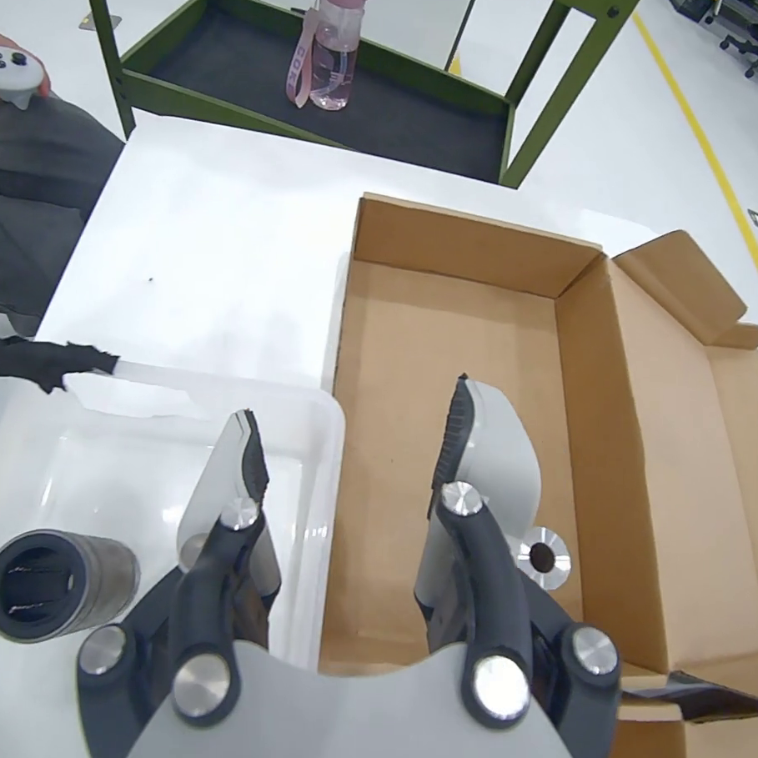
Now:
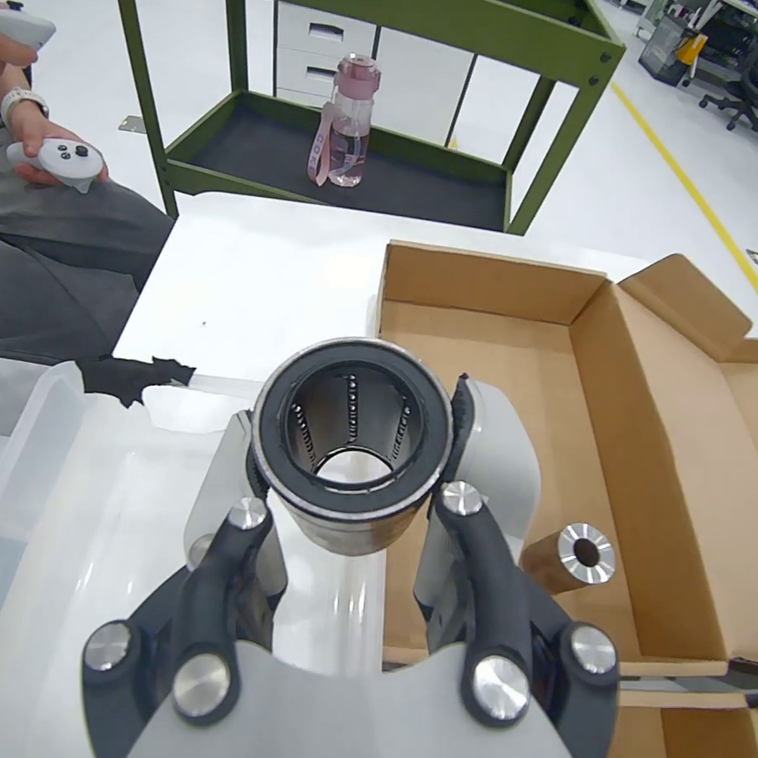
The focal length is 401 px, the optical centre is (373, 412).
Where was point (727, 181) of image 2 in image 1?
[739, 134]
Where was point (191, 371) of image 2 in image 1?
[114, 359]
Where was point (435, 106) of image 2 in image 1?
[438, 20]
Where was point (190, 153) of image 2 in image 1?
[150, 61]
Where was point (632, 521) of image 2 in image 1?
[594, 517]
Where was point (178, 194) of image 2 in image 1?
[135, 111]
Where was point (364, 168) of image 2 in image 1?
[351, 90]
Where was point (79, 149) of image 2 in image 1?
[16, 57]
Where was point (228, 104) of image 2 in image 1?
[198, 4]
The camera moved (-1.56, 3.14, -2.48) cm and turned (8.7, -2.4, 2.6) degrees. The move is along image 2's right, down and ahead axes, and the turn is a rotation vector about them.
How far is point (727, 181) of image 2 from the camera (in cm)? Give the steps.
In image 1: (739, 134)
Lens distortion: too large to triangulate
Estimated depth ~ 217.6 cm
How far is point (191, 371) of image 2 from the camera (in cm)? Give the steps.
In image 1: (114, 359)
Lens distortion: small
With the camera's turn undone = (114, 359) rotated by (-8.7, 2.4, -2.6) degrees = (138, 432)
Disparity in y = 432 - 371 = 61 px
Pixels from centre = 432 - 412 = 20 px
Depth = (focal length * move down - pixels from centre * move ahead) / disparity = (401 * 3.14 - 20 * (-2.48)) / 61 = (1259.14 - (-49.6)) / 61 = 1308.74 / 61 = 21.5 cm
